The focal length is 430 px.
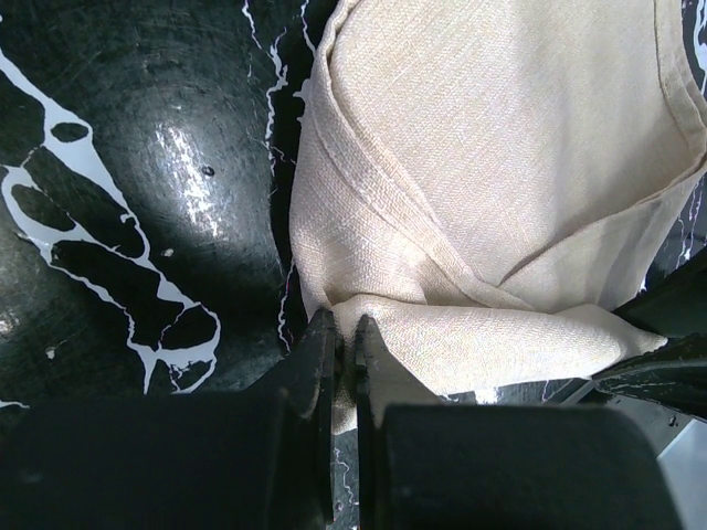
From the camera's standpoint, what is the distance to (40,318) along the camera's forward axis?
0.358ft

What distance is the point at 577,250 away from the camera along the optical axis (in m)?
0.23

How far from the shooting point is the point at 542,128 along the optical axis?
0.19 meters

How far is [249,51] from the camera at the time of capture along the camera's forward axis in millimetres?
120

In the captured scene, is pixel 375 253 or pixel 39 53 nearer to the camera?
pixel 39 53

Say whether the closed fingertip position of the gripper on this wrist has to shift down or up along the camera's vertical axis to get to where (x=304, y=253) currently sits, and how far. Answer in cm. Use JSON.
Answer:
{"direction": "up", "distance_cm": 2.4}

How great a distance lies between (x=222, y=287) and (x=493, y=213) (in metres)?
0.12

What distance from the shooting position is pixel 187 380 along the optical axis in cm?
13.5

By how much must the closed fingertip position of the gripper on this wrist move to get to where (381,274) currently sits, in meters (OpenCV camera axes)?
(0.011, -0.017, 0.000)

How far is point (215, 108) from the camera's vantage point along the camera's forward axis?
0.391ft

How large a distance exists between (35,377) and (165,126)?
0.07 meters

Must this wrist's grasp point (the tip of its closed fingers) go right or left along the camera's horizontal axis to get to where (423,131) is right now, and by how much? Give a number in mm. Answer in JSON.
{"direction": "right", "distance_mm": 27}

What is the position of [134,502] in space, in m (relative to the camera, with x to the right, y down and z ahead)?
(-0.015, 0.016, 0.029)

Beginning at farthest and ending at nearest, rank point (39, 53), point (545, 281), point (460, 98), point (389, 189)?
point (545, 281)
point (460, 98)
point (389, 189)
point (39, 53)

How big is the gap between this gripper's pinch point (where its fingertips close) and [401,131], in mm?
71

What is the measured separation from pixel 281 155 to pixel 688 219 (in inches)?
12.43

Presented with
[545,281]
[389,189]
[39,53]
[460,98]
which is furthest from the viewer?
[545,281]

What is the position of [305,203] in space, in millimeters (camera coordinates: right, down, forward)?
(-16, -20, 135)

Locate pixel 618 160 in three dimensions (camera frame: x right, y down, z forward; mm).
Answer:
(140, -58, 228)

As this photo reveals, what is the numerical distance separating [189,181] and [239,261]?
0.092ft

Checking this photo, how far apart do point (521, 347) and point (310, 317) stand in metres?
0.10

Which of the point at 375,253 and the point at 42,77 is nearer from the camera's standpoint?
the point at 42,77

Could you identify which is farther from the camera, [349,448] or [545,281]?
[545,281]

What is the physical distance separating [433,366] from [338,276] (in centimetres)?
5.4

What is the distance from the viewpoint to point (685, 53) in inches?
9.41

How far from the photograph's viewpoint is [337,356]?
0.454ft

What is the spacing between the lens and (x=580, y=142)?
0.685 ft
